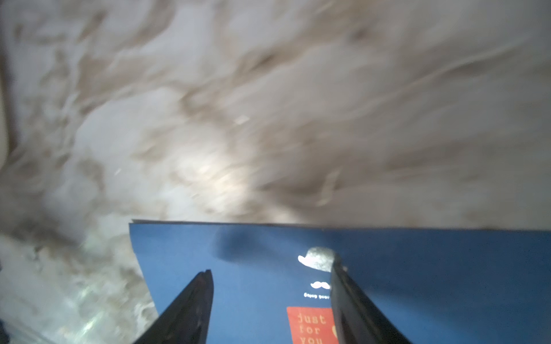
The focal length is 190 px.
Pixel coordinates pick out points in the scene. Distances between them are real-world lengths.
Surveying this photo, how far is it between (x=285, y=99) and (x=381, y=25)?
1.38 inches

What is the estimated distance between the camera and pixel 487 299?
0.249 ft

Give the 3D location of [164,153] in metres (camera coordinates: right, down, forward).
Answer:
(-0.052, -0.008, 0.094)

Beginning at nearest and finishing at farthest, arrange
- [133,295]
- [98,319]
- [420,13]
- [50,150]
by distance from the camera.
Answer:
[420,13] → [50,150] → [133,295] → [98,319]

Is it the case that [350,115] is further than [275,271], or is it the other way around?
[275,271]

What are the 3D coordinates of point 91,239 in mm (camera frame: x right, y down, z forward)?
(-124, 45, 134)

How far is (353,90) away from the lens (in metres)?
0.066

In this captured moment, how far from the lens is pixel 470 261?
7.4 centimetres

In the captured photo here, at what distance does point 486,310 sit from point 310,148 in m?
0.094

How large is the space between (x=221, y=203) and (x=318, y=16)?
81 millimetres

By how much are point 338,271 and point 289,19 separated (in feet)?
0.316

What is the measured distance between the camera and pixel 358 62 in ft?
0.207

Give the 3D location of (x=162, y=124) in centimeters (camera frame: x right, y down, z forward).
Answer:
(-5.0, -2.0, 8.8)

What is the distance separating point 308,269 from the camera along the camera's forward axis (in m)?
0.092

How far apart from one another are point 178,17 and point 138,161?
0.065 metres

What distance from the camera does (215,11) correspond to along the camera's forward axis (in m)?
0.067

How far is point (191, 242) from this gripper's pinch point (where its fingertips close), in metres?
0.048

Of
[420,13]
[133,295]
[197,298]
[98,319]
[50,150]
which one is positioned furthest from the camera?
[98,319]

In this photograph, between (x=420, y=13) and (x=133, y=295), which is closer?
(x=420, y=13)

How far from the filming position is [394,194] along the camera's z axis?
0.246ft

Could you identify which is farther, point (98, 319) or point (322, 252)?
point (98, 319)

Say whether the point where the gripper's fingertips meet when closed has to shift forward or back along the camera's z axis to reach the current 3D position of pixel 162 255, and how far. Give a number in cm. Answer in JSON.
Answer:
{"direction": "forward", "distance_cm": 2.1}

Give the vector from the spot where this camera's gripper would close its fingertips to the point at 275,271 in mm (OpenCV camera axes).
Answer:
(1, -3, 2)

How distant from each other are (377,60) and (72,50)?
126 millimetres

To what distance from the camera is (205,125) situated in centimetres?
8.3

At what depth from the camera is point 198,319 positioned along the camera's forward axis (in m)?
0.081

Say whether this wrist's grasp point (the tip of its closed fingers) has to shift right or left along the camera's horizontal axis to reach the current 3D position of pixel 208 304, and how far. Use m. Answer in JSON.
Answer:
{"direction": "left", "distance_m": 0.030}
